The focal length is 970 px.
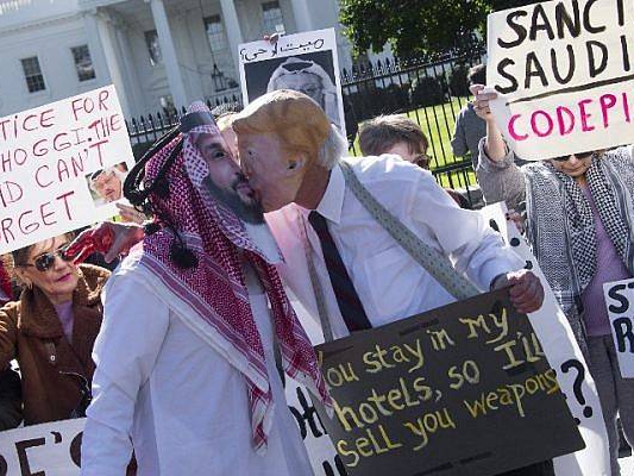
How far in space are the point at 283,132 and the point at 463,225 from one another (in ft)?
2.19

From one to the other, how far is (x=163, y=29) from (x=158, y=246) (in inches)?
1855

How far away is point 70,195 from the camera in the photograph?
14.2 ft

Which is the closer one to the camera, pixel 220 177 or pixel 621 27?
pixel 220 177

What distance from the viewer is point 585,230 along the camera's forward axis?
3753 millimetres

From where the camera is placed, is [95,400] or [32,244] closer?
[95,400]

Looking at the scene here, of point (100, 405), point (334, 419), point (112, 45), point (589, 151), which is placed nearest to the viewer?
point (100, 405)

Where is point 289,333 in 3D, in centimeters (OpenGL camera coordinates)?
(-8, -26, -268)

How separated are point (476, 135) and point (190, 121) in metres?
5.52

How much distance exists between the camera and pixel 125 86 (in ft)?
163

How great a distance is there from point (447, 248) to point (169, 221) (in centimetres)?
91

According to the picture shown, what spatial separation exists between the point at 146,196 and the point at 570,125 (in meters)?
1.99

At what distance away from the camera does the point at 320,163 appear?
2807 millimetres

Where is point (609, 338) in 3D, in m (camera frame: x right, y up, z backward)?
(1.14, -0.39, -3.82)

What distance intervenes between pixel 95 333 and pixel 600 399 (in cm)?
200

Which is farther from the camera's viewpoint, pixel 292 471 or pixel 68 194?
pixel 68 194

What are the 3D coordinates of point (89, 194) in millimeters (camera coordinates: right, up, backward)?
(-1013, 194, -4321)

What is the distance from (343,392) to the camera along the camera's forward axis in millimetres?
2923

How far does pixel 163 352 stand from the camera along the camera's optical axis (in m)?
2.54

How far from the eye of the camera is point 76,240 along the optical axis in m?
2.95

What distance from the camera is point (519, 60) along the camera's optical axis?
389 cm

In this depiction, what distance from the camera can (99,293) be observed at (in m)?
3.84

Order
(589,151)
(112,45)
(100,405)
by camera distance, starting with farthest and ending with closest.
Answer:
(112,45)
(589,151)
(100,405)
